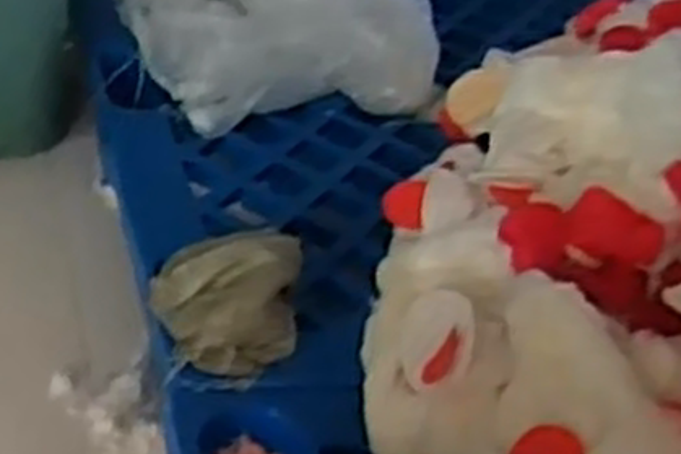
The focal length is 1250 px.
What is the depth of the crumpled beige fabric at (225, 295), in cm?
128.7
